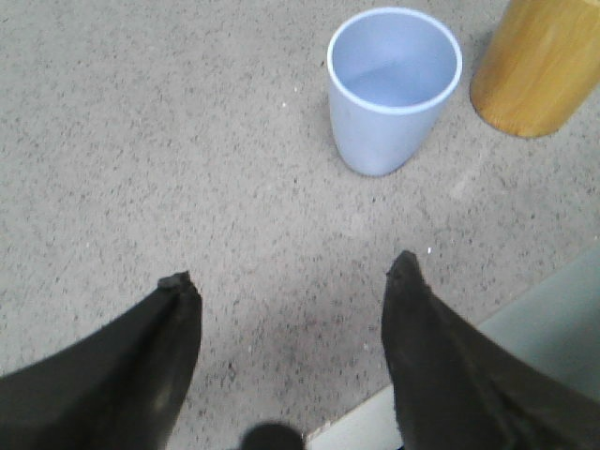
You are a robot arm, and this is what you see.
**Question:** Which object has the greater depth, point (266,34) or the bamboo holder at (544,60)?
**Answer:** point (266,34)

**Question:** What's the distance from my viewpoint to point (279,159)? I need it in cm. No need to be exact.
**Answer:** 36 centimeters

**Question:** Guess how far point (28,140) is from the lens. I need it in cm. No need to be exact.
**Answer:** 38 centimeters

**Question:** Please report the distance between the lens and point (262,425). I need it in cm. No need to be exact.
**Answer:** 8 centimeters

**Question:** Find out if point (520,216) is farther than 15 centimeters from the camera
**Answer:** yes

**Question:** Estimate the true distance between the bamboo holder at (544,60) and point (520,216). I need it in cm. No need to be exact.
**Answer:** 11 centimeters

